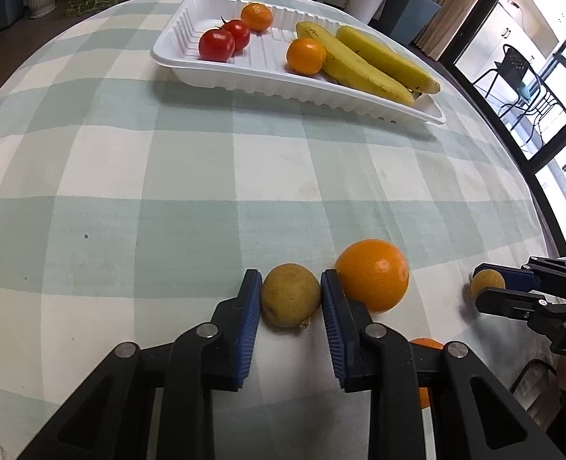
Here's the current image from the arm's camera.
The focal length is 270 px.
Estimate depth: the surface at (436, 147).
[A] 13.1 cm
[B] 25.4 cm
B

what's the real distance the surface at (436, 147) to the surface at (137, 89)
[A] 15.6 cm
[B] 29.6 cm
B

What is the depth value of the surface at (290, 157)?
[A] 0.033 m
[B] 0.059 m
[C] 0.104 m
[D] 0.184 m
D

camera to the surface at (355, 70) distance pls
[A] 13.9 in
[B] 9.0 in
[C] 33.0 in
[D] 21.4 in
B

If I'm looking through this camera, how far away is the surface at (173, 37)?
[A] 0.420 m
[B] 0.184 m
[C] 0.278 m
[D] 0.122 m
B

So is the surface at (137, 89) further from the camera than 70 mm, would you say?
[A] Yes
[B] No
A

